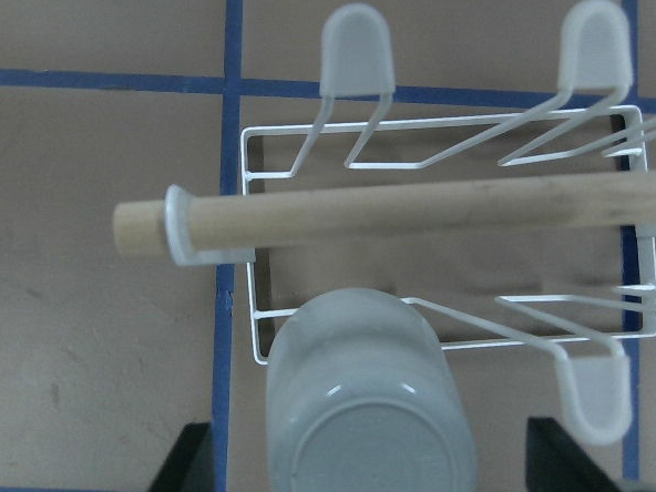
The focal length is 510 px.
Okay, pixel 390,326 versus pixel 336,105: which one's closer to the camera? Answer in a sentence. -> Checking pixel 390,326 against pixel 336,105, the one with less depth is pixel 390,326.
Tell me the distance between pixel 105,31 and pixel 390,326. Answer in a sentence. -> The straight-line distance between pixel 105,31 and pixel 390,326 is 24.6 cm.
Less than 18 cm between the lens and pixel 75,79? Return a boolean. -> false
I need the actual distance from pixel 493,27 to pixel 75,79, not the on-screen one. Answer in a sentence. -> Taking depth into account, pixel 493,27 and pixel 75,79 are 24.6 cm apart.
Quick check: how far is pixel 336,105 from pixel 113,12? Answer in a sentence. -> Measured point to point, pixel 336,105 and pixel 113,12 are 14.0 cm apart.
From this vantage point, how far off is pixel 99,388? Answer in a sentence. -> The distance from the camera to pixel 99,388 is 29.0 cm.
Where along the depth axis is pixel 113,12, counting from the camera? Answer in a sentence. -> From the viewpoint of this photo, pixel 113,12 is 29.7 cm away.
